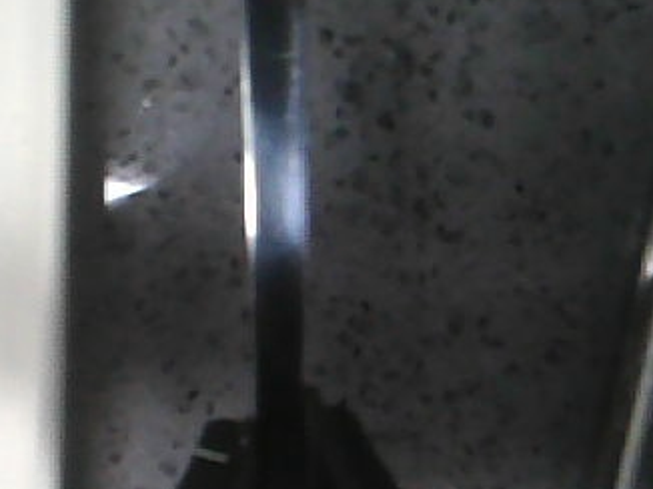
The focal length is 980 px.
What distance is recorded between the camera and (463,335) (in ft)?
0.497

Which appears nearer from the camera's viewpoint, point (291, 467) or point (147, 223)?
point (291, 467)

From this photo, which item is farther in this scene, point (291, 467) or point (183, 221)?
point (183, 221)

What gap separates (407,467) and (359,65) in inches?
2.50

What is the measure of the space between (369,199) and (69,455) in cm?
6.3

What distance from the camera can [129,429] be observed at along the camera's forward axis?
0.154 metres

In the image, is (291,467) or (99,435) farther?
(99,435)

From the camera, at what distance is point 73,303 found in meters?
0.149

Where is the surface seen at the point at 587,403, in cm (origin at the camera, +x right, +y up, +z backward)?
(4.0, -2.4, -15.5)

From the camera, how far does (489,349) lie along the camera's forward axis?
0.500ft

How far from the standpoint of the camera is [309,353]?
152 mm

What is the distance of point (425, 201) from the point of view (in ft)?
0.479

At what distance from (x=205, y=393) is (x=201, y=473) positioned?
5.6cm

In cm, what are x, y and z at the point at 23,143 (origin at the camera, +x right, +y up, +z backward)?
(-4.4, 1.5, -14.0)

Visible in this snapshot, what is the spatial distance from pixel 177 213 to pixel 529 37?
0.185ft

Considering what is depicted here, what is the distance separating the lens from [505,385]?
0.154 m

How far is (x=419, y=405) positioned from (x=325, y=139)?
0.145 ft

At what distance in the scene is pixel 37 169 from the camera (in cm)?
14.1

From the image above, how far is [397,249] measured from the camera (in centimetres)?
14.8

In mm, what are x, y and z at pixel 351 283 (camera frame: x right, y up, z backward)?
(4, -6, -149)

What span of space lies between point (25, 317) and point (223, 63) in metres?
0.049
